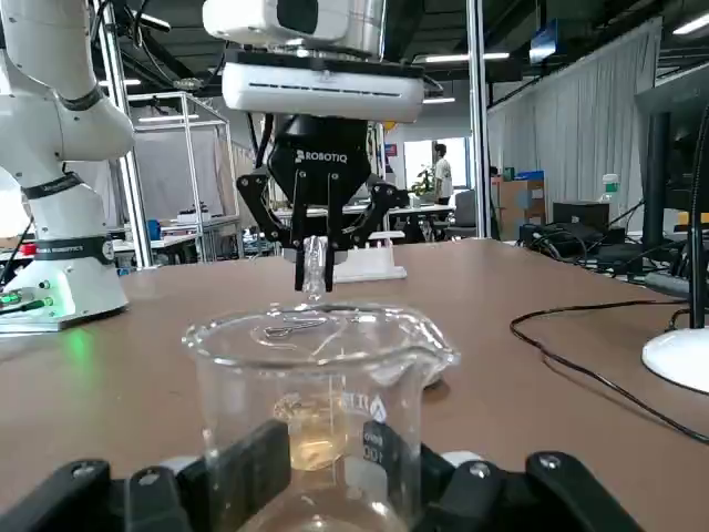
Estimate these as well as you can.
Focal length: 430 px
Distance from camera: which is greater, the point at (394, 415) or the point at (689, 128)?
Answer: point at (689, 128)
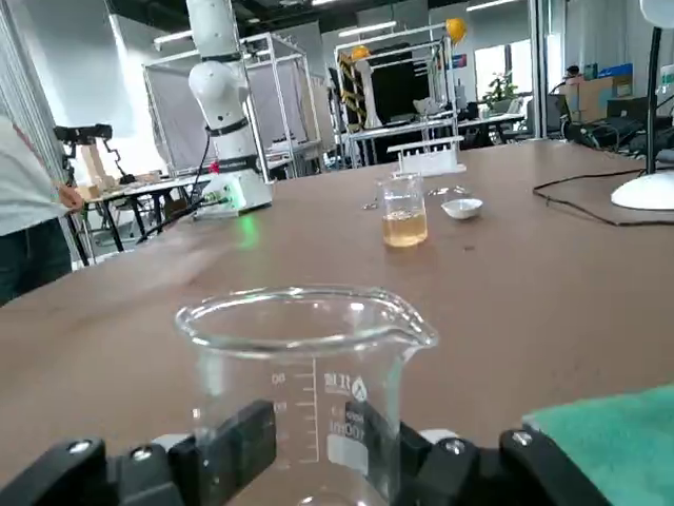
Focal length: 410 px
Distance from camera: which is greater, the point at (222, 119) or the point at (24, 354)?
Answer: point at (222, 119)
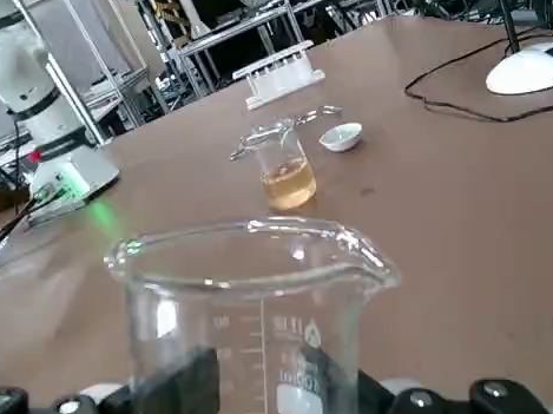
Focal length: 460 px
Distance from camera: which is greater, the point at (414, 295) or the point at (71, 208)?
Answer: point at (71, 208)
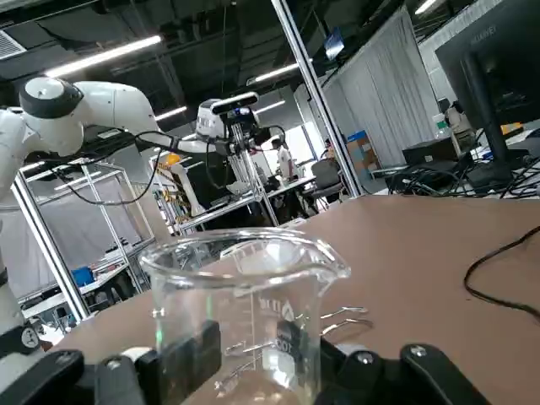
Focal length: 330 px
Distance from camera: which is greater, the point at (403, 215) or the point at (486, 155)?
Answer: point at (486, 155)
